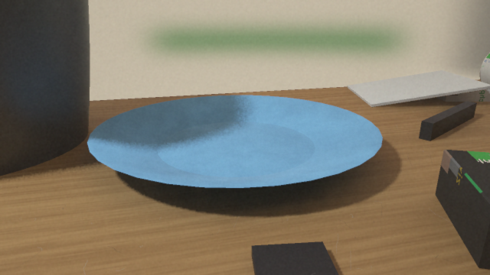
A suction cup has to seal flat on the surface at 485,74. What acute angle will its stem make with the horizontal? 10 degrees
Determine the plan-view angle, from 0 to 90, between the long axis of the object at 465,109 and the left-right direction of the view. 42 degrees
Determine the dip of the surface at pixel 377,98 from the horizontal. 9 degrees
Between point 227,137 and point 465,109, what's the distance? 24.2 cm
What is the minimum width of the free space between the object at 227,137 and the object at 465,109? 5.3 cm
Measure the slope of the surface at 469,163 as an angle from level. 0 degrees
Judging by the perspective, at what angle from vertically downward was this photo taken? 71 degrees
